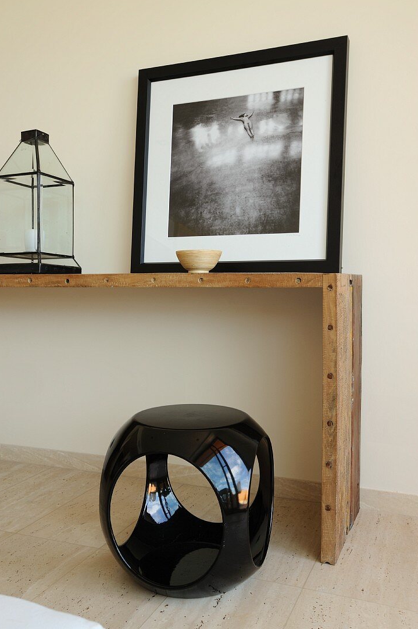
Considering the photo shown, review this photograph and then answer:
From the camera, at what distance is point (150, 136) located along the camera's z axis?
2.12 m

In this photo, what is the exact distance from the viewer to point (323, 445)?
149cm

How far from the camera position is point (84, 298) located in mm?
2331

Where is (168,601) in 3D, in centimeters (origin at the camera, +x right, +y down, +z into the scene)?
(-10, 69, 134)

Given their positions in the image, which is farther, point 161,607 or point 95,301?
point 95,301

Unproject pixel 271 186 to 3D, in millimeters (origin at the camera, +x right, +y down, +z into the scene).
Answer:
(217, -442, 1921)

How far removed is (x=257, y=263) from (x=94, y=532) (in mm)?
1022

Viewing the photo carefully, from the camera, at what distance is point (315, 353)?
77.7 inches

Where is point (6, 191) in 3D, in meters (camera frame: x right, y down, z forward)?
(-0.75, -0.45, 2.05)

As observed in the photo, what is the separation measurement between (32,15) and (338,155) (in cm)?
151

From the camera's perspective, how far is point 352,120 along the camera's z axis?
188 cm

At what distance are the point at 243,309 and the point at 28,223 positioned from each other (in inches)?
33.2

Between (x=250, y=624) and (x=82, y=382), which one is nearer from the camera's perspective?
(x=250, y=624)

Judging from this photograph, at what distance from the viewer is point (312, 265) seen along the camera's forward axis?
185 centimetres

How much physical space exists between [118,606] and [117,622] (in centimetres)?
6

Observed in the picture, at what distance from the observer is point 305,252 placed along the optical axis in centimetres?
187

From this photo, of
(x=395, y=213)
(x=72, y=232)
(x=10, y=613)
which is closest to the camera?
(x=10, y=613)

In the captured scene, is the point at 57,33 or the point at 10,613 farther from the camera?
the point at 57,33

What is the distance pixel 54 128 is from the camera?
233 centimetres

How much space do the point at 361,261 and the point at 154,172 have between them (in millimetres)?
839

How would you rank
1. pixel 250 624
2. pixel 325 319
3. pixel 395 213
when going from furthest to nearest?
pixel 395 213 → pixel 325 319 → pixel 250 624

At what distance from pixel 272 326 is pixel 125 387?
26.4 inches

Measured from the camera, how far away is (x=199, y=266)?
173 centimetres
